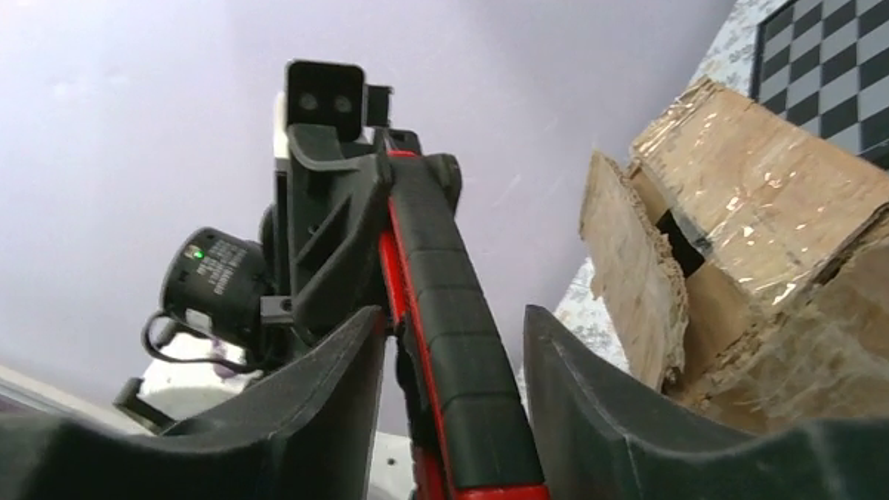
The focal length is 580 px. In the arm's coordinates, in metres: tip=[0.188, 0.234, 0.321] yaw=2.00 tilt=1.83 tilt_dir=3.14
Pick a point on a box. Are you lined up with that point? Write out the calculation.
Box: pixel (762, 280)
Spot straight below the gripper: (453, 320)
Gap right in the image ≈ 0.049 m
Gap up in the image ≈ 0.036 m
Image right, in the arm's axes = (cos(yaw), sin(yaw)) = (cos(2.00), sin(2.00)) = (-0.416, 0.909)
Image up, in the arm's axes = (-sin(yaw), cos(yaw)) = (-0.909, -0.416)
Move = gap right × image right + gap up × image up = 0.049 × (-0.416, 0.909) + 0.036 × (-0.909, -0.416) = (-0.053, 0.030) m
New position = tip + move = (0.188, 0.234) + (-0.053, 0.030) = (0.135, 0.264) m
Distance to move = √((-0.053)² + 0.030²) = 0.061 m
Lined up (within 0.02 m)? 0.061 ≥ 0.02, so no
